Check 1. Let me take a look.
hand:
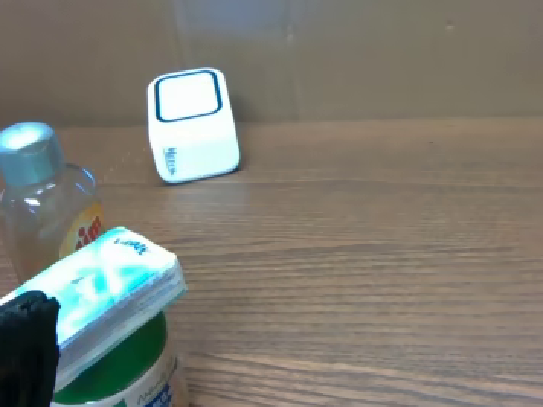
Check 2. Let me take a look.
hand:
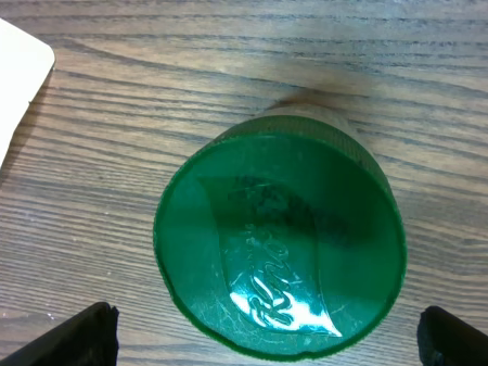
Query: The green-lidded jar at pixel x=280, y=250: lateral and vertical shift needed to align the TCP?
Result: right by 1 mm, up by 22 mm
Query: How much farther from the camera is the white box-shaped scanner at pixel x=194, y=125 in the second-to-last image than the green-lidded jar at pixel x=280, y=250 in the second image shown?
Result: 434 mm
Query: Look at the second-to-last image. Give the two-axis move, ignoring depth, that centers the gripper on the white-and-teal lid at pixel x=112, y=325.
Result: left by 92 mm, down by 95 mm
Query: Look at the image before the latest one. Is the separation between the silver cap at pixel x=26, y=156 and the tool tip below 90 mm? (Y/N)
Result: N
